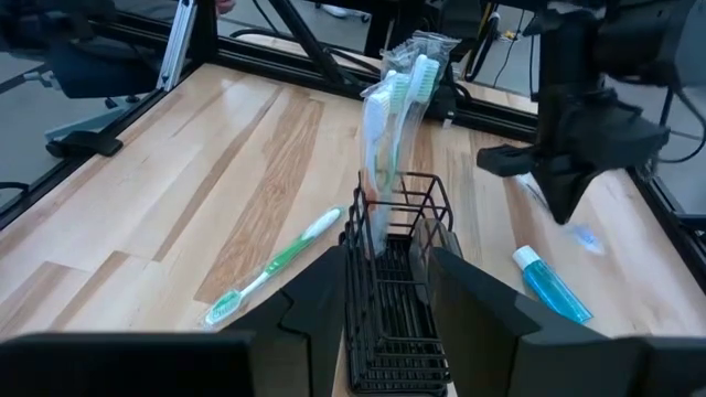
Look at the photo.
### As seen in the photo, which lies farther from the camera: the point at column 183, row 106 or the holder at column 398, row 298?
The point at column 183, row 106.

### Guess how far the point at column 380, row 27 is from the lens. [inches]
37.6in.

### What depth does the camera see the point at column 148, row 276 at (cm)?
31.3cm.

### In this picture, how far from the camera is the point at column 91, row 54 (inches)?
43.9in.

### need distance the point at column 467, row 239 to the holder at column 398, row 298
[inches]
5.1in.

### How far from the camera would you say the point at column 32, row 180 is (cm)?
36.2cm.

